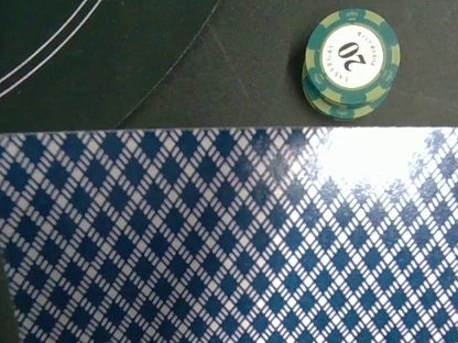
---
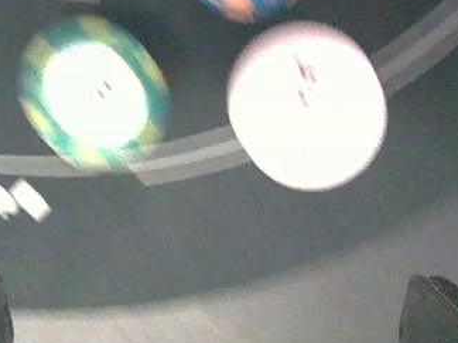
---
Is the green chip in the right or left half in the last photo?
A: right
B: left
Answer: B: left
